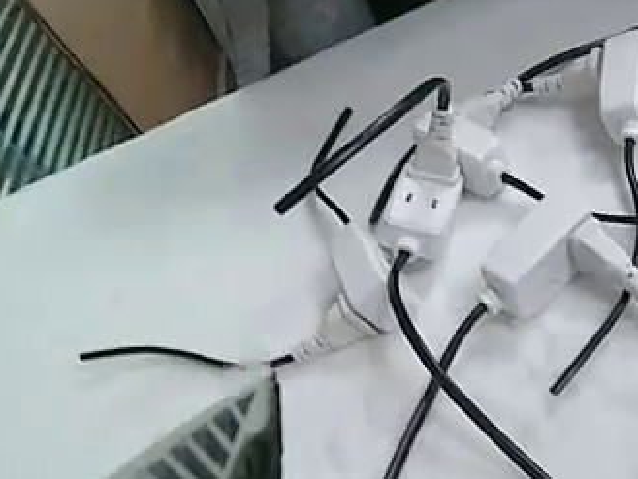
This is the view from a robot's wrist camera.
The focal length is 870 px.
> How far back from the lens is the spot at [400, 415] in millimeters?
367
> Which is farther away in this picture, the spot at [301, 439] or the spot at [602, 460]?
spot at [301, 439]
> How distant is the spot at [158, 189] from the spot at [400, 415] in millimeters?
305
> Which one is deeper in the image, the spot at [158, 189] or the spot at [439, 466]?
spot at [158, 189]
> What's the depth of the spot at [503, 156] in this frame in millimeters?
418
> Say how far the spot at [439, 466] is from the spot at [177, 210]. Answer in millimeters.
301
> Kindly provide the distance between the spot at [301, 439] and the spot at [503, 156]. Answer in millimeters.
163
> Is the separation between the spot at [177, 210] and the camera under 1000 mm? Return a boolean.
True
